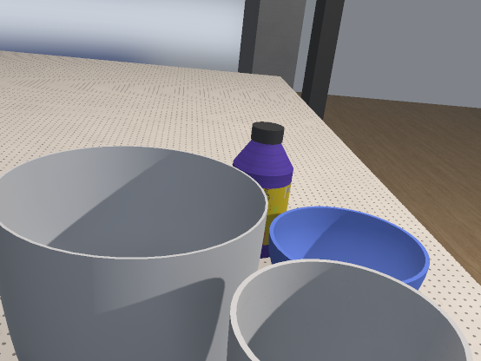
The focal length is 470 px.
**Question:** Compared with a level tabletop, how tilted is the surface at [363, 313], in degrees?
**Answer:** 87

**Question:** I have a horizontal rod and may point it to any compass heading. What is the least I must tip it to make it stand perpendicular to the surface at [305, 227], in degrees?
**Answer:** 15

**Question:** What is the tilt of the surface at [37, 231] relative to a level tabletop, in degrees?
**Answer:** 86

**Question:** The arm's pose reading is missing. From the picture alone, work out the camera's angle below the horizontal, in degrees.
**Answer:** 22

